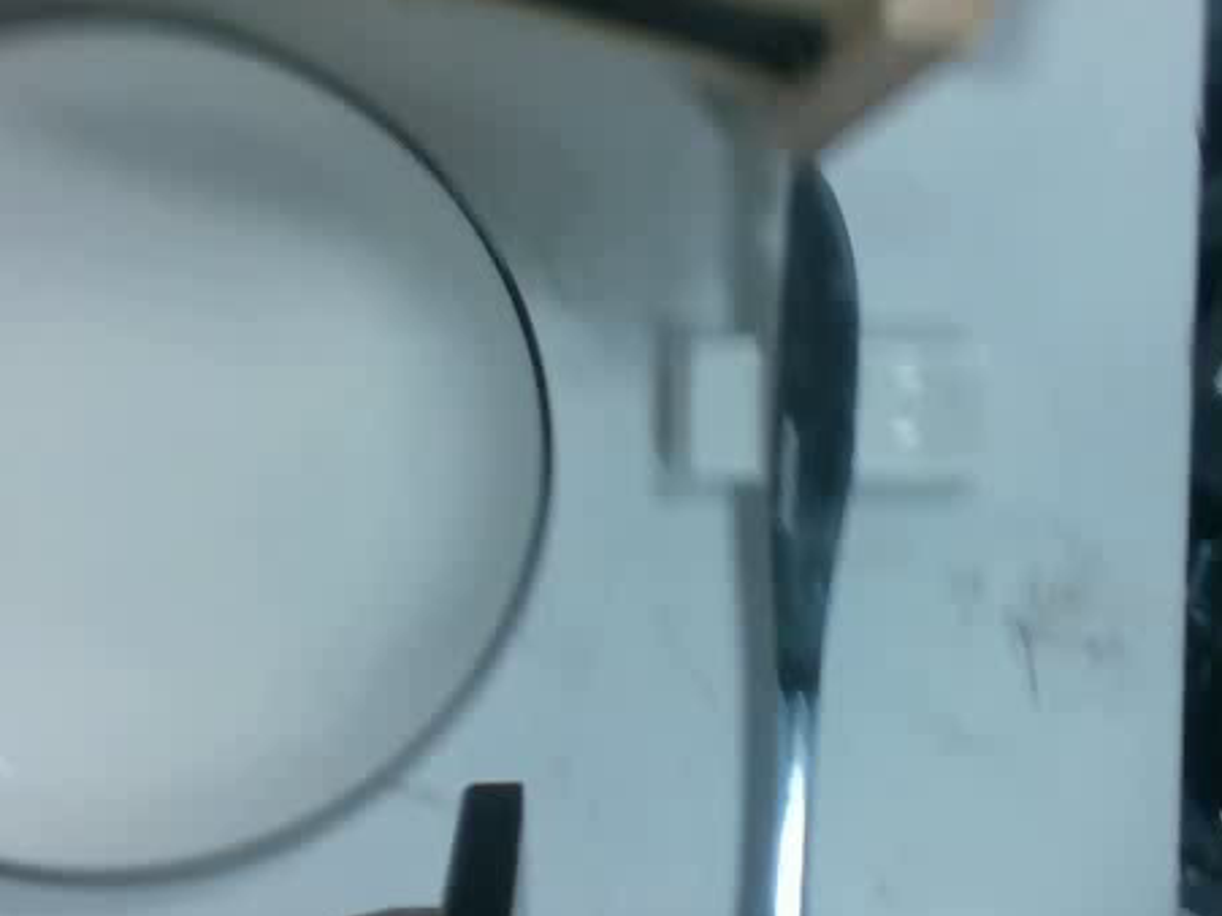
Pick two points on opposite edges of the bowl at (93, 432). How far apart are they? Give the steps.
Physical size ≈ 17.9 cm
Edges: (142, 20), (142, 876)
Size in the image = 876 − 20 = 856 px
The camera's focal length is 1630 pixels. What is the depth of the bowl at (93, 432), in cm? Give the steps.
Distance from the camera = focal length × physical size / size in the image = 1630 × 17.9 / 856 = 34.1 cm
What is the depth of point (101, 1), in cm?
35.1
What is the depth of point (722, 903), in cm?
38.1
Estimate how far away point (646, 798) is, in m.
0.38
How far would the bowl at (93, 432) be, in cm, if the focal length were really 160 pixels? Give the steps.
Distance from the camera = focal length × physical size / size in the image = 160 × 17.9 / 856 = 3.3 cm
